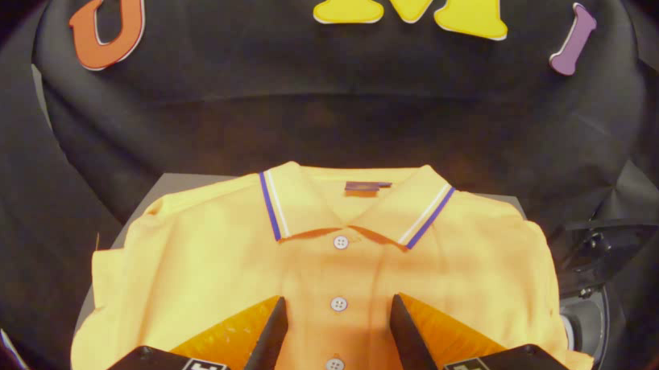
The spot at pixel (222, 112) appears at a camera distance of 495 millimeters.
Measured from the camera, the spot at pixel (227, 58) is 403 millimeters away.
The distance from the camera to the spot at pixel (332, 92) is 475 millimeters.
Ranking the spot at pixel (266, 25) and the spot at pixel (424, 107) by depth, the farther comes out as the spot at pixel (424, 107).
